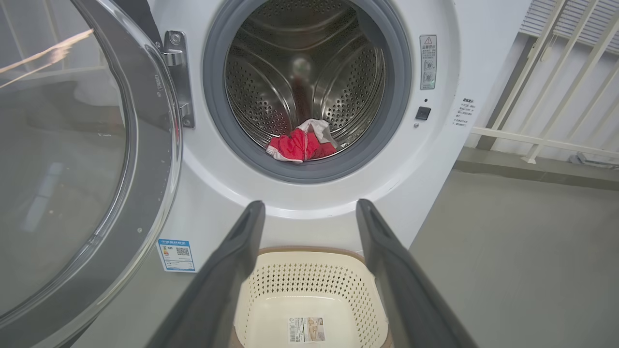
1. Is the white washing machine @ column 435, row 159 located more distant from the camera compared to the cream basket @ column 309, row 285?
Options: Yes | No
No
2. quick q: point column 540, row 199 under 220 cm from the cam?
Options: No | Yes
Yes
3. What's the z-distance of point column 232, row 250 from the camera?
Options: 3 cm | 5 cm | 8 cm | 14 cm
8 cm
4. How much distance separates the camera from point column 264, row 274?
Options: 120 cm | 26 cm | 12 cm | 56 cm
56 cm
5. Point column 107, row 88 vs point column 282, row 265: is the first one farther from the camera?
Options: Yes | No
No
